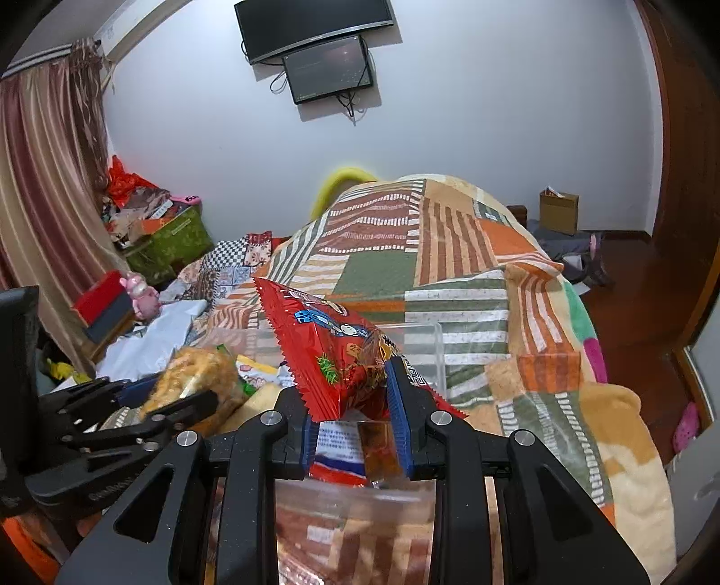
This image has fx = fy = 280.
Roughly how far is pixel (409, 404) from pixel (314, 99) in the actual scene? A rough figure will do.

Estimated: 1.42 m.

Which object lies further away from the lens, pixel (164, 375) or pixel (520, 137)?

The more distant is pixel (520, 137).

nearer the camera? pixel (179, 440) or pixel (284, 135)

pixel (179, 440)

